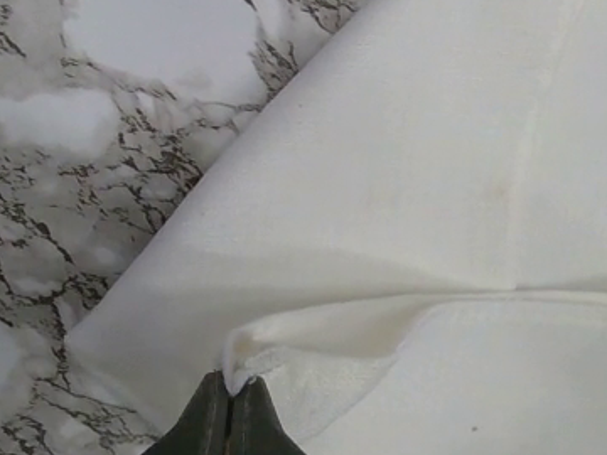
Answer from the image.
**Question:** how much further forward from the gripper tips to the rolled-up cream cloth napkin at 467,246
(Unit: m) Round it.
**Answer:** 0.09 m

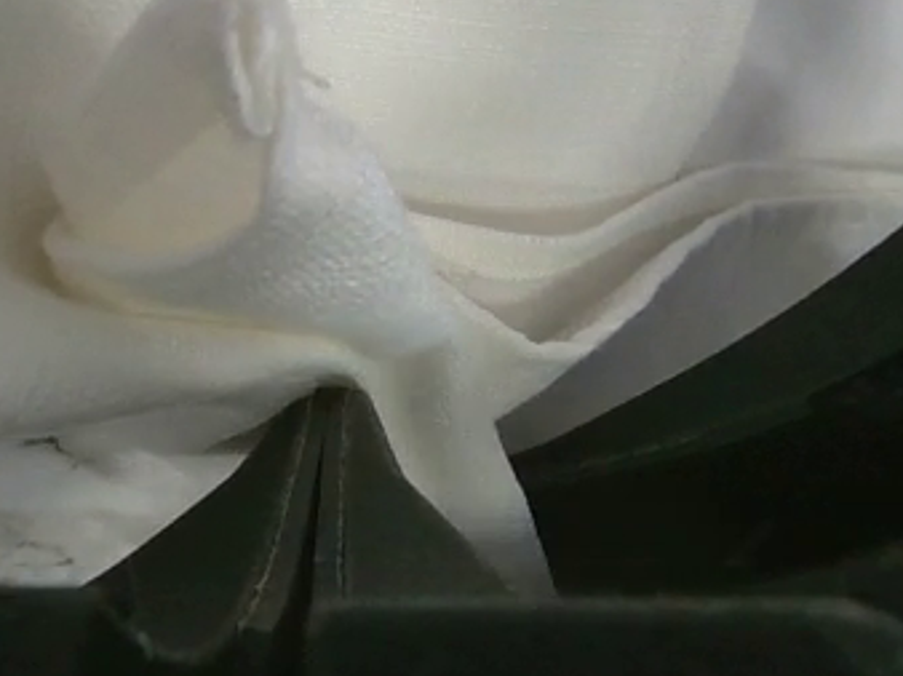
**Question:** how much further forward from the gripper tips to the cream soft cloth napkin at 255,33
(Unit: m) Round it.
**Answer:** 0.02 m

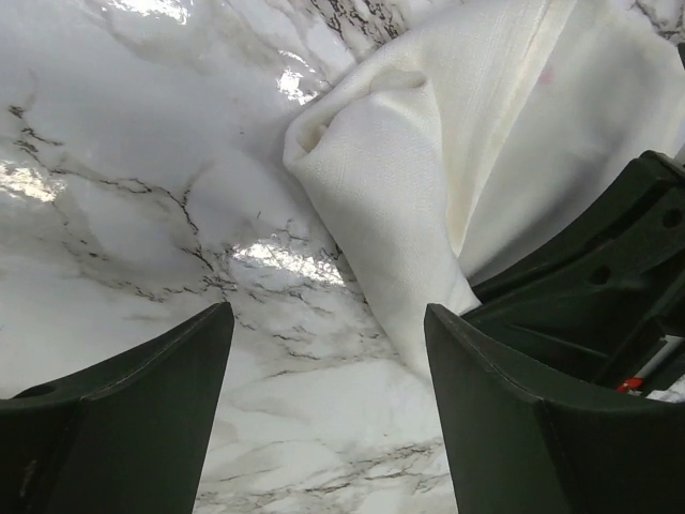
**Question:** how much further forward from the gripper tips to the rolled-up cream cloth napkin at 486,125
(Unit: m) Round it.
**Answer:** 0.09 m

